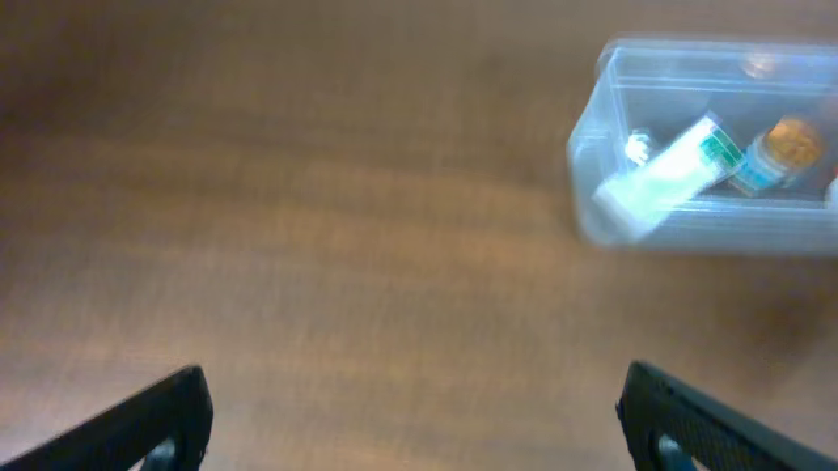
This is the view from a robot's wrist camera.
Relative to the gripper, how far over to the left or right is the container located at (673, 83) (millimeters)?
right: 209mm
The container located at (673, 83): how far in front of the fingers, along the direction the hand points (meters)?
0.298m
